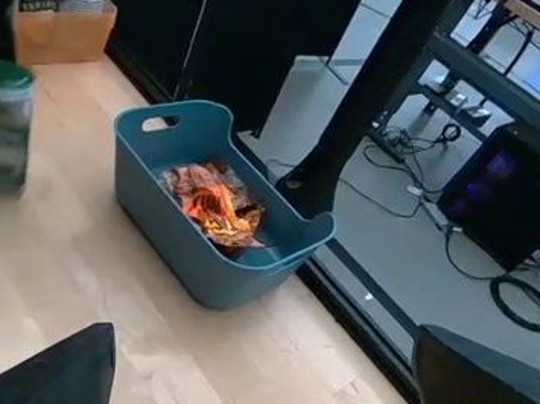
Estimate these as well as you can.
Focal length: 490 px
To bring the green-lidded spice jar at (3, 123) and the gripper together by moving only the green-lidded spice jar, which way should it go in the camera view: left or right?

Right.

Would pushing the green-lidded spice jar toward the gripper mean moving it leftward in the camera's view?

No.

